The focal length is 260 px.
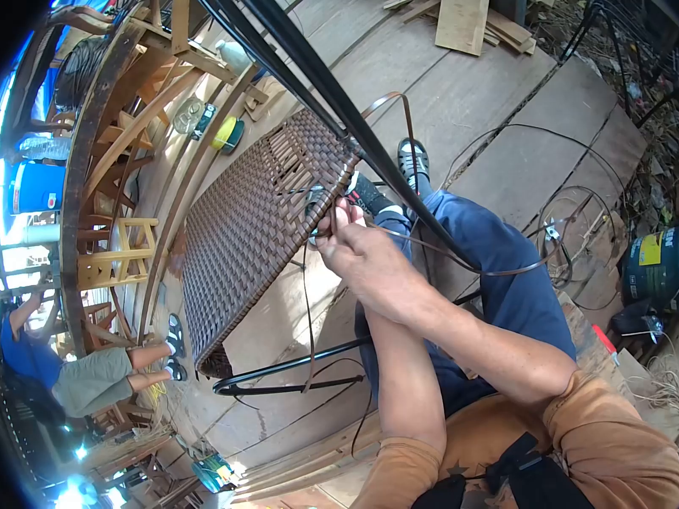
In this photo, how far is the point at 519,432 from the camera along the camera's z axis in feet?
0.691

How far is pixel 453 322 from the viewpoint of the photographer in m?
0.196

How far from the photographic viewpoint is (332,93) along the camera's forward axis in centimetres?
12.4

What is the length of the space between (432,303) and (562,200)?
766 mm

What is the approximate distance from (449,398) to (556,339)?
0.212 metres

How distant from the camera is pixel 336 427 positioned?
3.165 ft

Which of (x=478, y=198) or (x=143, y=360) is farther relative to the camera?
(x=143, y=360)

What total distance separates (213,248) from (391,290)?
31.9 centimetres

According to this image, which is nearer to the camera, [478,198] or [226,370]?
[226,370]

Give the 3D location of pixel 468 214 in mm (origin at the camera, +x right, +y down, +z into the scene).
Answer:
(280, -91, 517)

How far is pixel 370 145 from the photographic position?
0.159 meters

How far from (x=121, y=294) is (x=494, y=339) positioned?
2.733m

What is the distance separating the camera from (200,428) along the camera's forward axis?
1.465 m

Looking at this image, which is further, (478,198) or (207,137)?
(207,137)

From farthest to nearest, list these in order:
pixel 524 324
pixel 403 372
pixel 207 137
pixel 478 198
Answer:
pixel 207 137, pixel 478 198, pixel 524 324, pixel 403 372

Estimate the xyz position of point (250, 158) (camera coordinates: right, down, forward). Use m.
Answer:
(-0.165, -0.175, 0.436)

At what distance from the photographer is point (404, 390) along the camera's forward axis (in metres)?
0.282

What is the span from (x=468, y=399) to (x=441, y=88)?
0.886m

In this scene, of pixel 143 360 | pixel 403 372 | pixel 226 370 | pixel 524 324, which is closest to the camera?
pixel 403 372

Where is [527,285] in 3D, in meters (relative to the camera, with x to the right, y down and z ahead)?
(0.292, 0.046, 0.327)

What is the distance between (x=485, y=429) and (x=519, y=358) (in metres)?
0.157

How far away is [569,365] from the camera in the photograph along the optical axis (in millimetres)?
177

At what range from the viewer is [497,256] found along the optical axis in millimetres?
376
